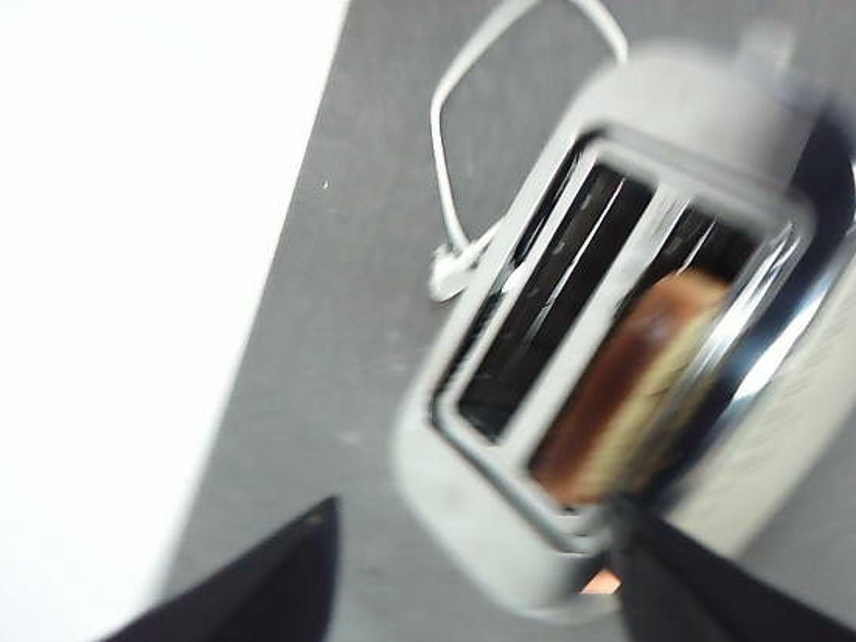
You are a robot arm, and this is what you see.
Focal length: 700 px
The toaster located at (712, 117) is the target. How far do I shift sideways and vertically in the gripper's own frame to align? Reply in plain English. To line the gripper up with the toaster located at (712, 117) in its own frame, it should move 9.9 cm to the right and 6.9 cm up.
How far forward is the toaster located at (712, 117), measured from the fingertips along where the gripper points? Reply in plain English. The toaster located at (712, 117) lies ahead of the gripper tips, along the gripper axis, by 20.1 cm.
